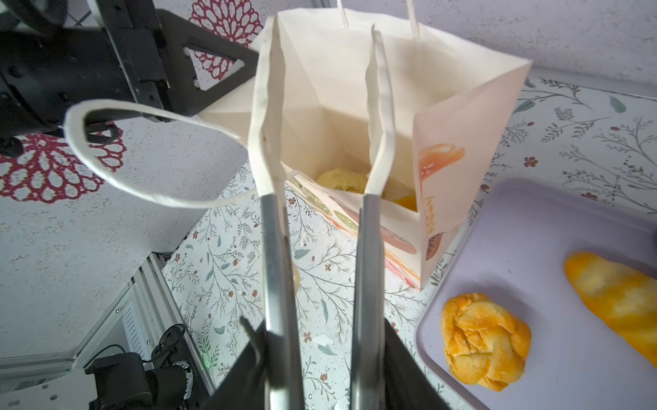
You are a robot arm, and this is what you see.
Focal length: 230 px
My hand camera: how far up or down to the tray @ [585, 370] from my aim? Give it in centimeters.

down 16.7

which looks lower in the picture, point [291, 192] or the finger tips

the finger tips

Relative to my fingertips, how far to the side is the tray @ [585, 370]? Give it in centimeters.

right 26.9

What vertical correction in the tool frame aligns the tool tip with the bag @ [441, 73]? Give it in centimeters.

up 8.9

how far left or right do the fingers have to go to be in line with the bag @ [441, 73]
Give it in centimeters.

right 8.1

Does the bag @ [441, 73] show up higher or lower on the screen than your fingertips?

higher

